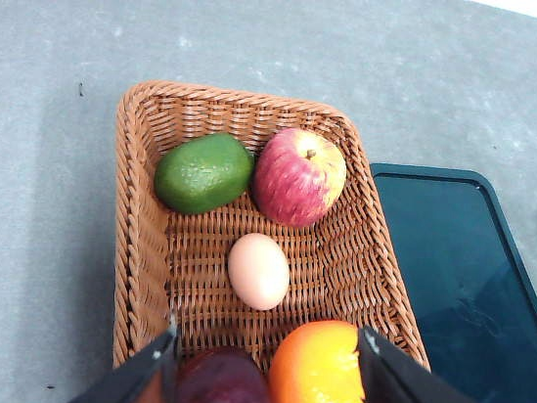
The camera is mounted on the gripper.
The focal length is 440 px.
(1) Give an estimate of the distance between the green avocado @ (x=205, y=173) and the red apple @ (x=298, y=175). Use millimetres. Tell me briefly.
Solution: About 67 millimeters.
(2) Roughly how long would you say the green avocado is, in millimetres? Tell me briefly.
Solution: About 77 millimeters.
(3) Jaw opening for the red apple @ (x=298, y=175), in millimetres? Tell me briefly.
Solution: Best guess: 68 millimeters.
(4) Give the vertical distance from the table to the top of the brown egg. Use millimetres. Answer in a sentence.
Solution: Its top is 50 millimeters up.
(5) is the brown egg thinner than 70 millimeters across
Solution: yes
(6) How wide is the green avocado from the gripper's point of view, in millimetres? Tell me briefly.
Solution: Somewhere near 51 millimeters.
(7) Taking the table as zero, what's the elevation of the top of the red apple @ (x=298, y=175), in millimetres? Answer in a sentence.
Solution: It reaches 81 millimeters.
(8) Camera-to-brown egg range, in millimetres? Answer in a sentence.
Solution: I'd say 313 millimeters.
